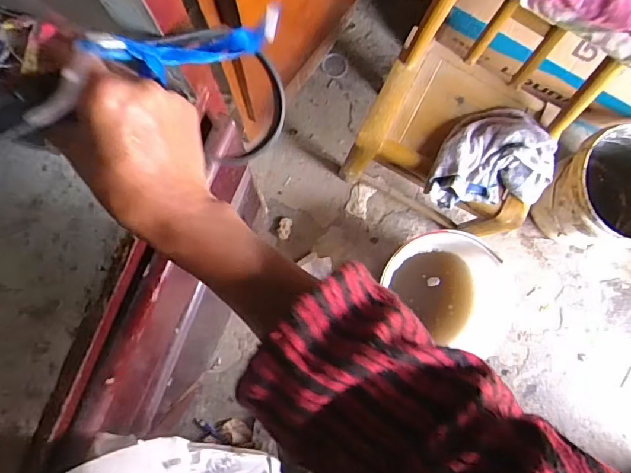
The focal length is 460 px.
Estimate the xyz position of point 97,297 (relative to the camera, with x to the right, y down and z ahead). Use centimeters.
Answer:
(-17.3, 4.9, 38.1)

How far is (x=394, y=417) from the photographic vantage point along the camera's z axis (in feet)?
0.75

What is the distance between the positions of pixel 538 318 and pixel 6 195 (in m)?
1.11

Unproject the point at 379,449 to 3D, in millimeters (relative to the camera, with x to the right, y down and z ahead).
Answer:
(34, 113, 238)

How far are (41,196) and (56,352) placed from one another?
4.92 inches

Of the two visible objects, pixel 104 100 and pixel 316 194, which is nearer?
pixel 104 100

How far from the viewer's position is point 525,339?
109.8 cm

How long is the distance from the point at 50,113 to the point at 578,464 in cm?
30.7

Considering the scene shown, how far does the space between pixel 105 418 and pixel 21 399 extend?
63 millimetres

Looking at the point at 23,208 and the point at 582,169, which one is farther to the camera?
the point at 582,169

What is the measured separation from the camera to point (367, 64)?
3.852 feet

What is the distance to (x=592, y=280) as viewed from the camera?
44.04 inches

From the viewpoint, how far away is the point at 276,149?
117.7cm

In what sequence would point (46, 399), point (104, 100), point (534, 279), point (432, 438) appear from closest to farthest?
1. point (432, 438)
2. point (104, 100)
3. point (46, 399)
4. point (534, 279)

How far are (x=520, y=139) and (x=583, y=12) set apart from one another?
0.756 ft

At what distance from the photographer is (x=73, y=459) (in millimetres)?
390

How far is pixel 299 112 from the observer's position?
3.824 feet

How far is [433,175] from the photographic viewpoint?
838 mm

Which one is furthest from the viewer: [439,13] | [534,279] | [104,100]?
[534,279]

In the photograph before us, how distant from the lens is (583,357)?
3.570 feet

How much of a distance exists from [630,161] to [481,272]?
447mm

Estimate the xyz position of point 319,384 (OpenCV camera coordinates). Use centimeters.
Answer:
(0.2, 7.3, 22.6)

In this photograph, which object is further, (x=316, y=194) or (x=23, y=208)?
(x=316, y=194)
